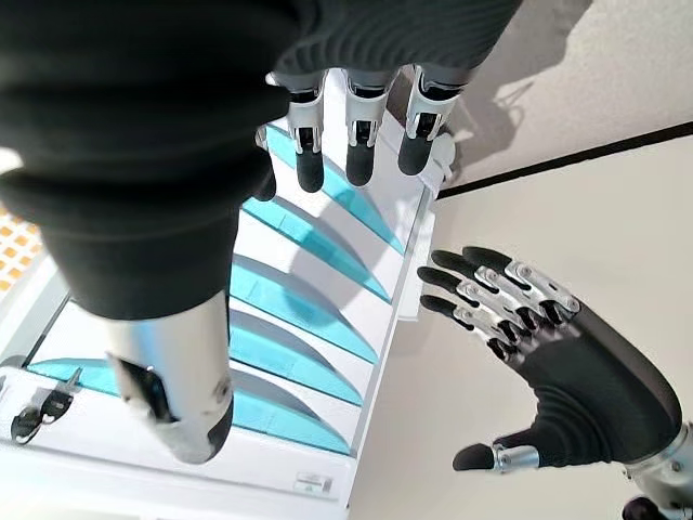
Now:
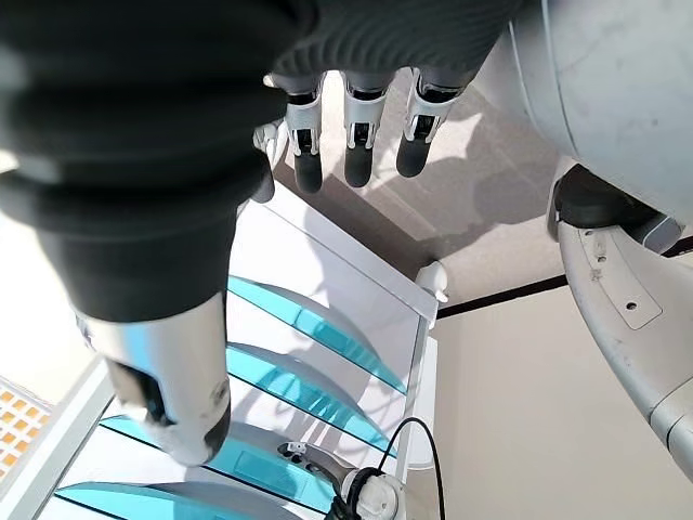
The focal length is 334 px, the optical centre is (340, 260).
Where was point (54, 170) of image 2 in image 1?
on the gripper
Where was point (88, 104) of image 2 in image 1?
on the gripper
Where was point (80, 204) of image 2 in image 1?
on the gripper
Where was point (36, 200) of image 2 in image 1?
on the gripper
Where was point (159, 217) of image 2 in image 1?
on the gripper
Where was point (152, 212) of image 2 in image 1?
on the gripper
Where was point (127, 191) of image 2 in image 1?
on the gripper
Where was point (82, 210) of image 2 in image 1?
on the gripper
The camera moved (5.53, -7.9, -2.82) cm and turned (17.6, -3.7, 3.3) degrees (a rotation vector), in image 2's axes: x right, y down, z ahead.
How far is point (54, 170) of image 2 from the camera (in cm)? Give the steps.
In image 1: it moves with the camera, so can't triangulate
Depth ≈ 4.1 cm
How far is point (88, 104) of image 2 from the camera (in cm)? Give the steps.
In image 1: it moves with the camera, so can't triangulate
Depth ≈ 3.8 cm
